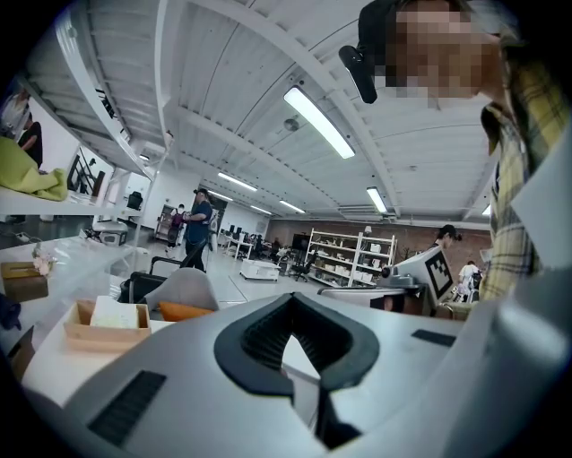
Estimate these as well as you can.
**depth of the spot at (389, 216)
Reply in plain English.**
From the lens, the spot at (389, 216) is about 3497 millimeters away.

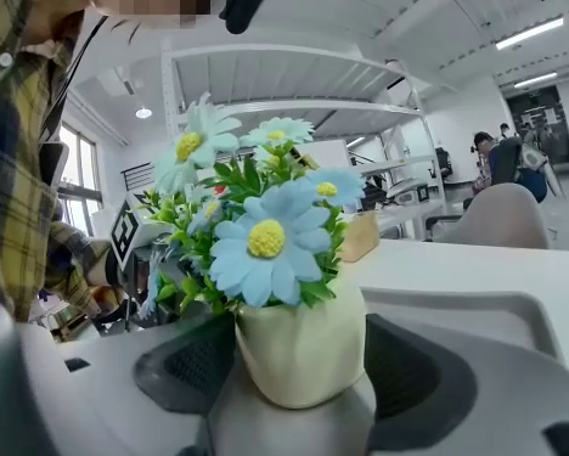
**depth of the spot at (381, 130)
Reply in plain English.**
From the lens, the spot at (381, 130) is about 1670 millimeters away.

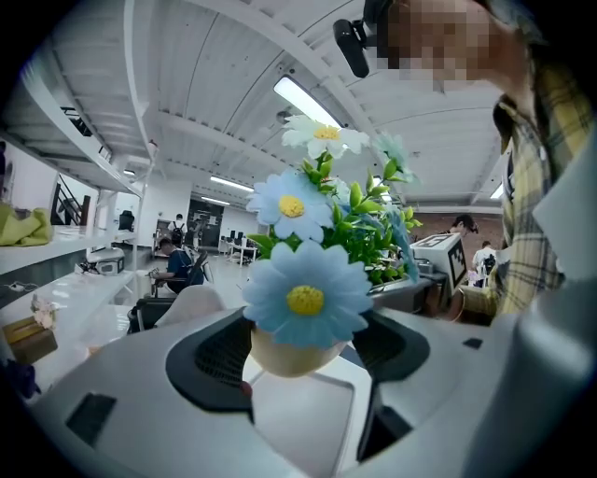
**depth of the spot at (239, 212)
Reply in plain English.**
From the lens, the spot at (239, 212) is about 4897 millimeters away.

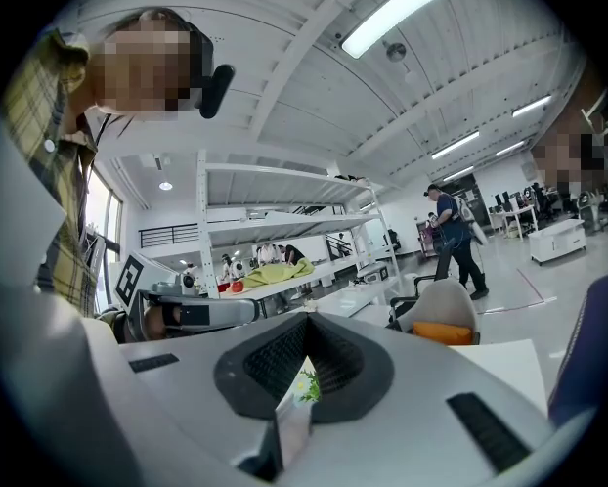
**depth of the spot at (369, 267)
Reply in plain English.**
From the lens, the spot at (369, 267) is about 1810 millimeters away.

